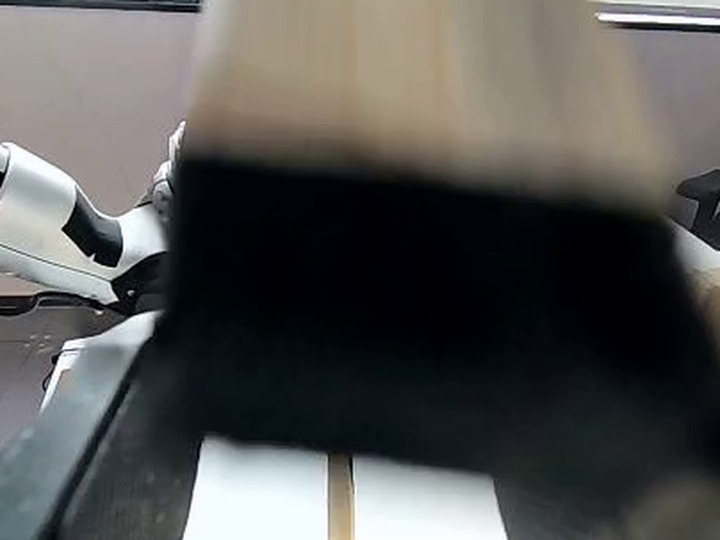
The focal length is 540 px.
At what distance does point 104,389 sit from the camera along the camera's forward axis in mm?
68

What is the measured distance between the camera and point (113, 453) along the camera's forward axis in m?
0.06

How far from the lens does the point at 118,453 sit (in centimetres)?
6.3

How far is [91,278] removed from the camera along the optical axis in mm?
401

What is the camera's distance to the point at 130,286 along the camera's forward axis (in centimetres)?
41.9

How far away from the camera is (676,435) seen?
0.06 m

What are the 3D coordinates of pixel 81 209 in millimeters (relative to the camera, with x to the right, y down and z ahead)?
(-197, -43, 387)

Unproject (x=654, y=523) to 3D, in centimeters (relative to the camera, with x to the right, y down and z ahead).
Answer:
(2.9, 2.5, 5.3)

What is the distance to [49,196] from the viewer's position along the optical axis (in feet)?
1.22

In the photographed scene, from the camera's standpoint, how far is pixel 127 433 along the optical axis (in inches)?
2.58

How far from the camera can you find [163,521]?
76mm
